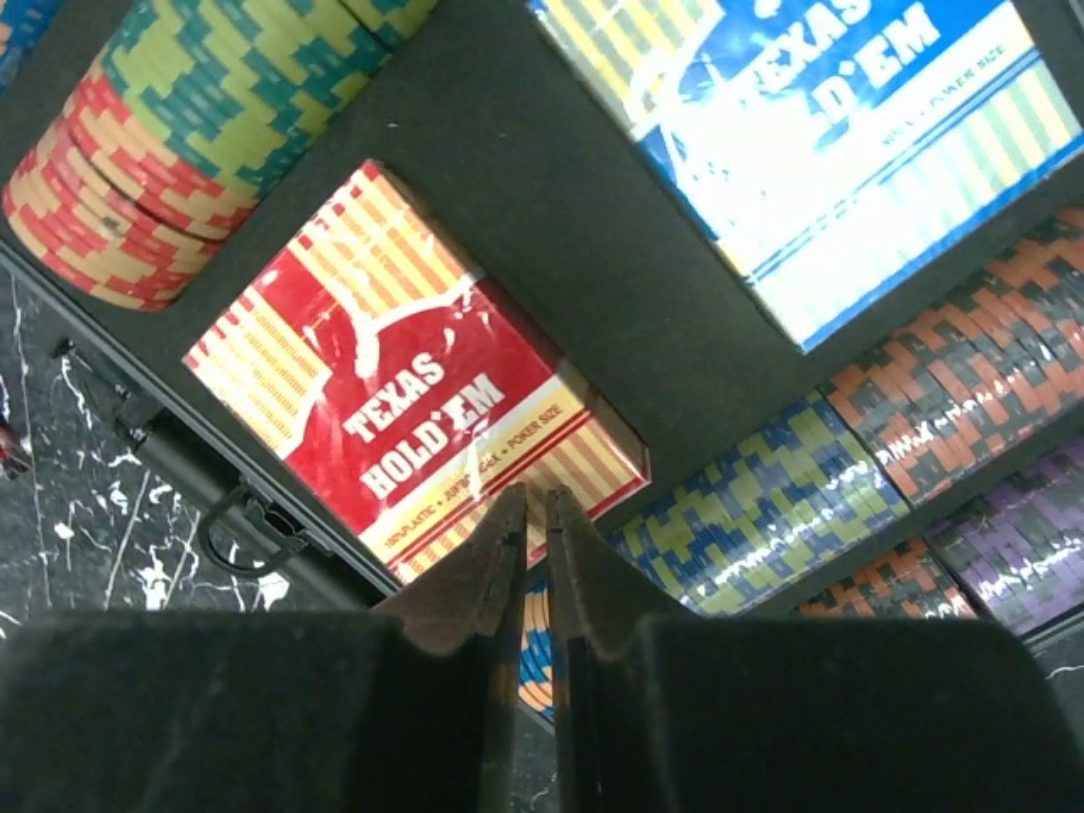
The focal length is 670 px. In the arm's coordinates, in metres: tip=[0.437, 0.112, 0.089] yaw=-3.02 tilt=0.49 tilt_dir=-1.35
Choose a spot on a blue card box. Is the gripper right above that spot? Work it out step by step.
Blue card box: pixel (847, 136)
Where the gripper would land: (536, 499)
Gap right in the picture: about 0.060 m
Gap up in the picture: about 0.076 m
Picture right, in the arm's axes = (cos(yaw), sin(yaw)) = (cos(-3.02), sin(-3.02)) = (-0.993, -0.121)
Picture up, in the arm's axes = (-sin(yaw), cos(yaw)) = (0.121, -0.993)
Move = gap right * picture right + gap up * picture up = 0.060 * (-0.993, -0.121) + 0.076 * (0.121, -0.993) = (-0.050, -0.083) m
Goal = tip + move = (0.437, 0.112) + (-0.050, -0.083) = (0.387, 0.029) m
Distance to move = sqrt((-0.050)^2 + (-0.083)^2) = 0.097 m
Lined up (within 0.02 m)? 0.097 >= 0.02, so no
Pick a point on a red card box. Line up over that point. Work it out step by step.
Red card box: pixel (398, 398)
Where the gripper would land: (536, 499)
Gap right in the picture: about -0.031 m
Gap up in the picture: about 0.021 m
Picture right, in the arm's axes = (cos(yaw), sin(yaw)) = (cos(-3.02), sin(-3.02)) = (-0.993, -0.121)
Picture up, in the arm's axes = (-sin(yaw), cos(yaw)) = (0.121, -0.993)
Move = gap right * picture right + gap up * picture up = -0.031 * (-0.993, -0.121) + 0.021 * (0.121, -0.993) = (0.033, -0.017) m
Goal = tip + move = (0.437, 0.112) + (0.033, -0.017) = (0.470, 0.095) m
Distance to move = sqrt(0.033^2 + (-0.017)^2) = 0.037 m
Lined up before moving (within 0.02 m)? 0.037 >= 0.02, so no
